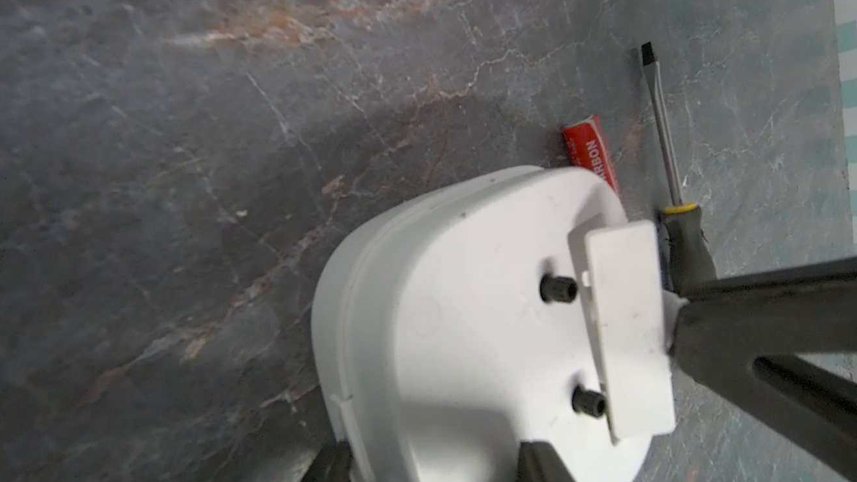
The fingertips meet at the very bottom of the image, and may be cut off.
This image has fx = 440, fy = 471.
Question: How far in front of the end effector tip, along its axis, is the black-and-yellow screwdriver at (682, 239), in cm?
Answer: About 11.8 centimeters along the axis.

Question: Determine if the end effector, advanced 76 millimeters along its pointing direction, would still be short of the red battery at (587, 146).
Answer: yes

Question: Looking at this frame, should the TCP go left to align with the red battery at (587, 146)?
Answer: no

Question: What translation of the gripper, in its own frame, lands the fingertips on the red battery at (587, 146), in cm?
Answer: Shift 6.1 centimeters to the right, 3.8 centimeters up and 9.8 centimeters forward.

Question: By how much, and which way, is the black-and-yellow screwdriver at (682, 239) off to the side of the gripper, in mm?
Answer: It comes to 121 millimeters to the right.

